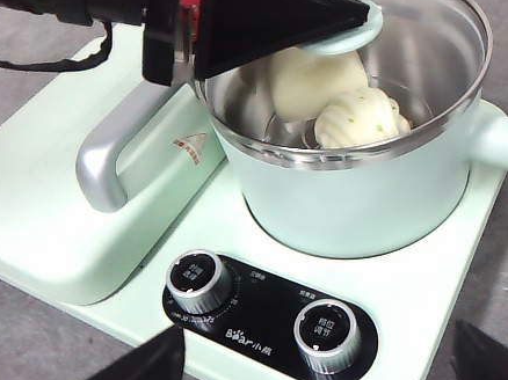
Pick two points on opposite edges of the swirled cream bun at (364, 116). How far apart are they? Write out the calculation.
True size: about 4.9 cm
Edge pixels: (316, 131), (398, 106)
Size in pixels = sqrt((398 - 316)^2 + (131 - 106)^2) = 86 px
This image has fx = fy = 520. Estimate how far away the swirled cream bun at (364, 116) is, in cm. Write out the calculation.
Depth = focal length * true size / size in pixels = 520 * 4.9 / 86 = 29.6 cm
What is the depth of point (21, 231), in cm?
32.3
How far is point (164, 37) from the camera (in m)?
0.227
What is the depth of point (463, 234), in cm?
31.3
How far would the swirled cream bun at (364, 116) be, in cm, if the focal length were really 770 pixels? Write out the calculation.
Depth = focal length * true size / size in pixels = 770 * 4.9 / 86 = 43.9 cm
